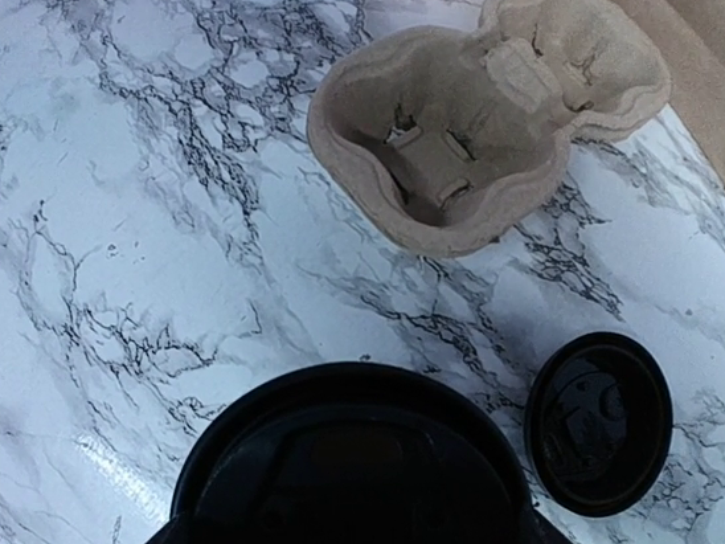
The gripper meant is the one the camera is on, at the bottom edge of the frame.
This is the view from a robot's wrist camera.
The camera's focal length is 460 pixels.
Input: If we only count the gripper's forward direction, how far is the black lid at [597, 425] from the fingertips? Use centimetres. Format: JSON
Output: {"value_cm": 9.8}
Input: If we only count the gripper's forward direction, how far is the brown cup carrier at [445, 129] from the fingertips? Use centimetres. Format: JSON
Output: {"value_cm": 18.2}
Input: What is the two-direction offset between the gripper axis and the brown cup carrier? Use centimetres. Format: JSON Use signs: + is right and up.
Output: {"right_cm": 5.0, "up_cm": 7.5}
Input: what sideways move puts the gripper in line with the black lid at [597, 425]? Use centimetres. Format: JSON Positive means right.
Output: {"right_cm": 12.6}
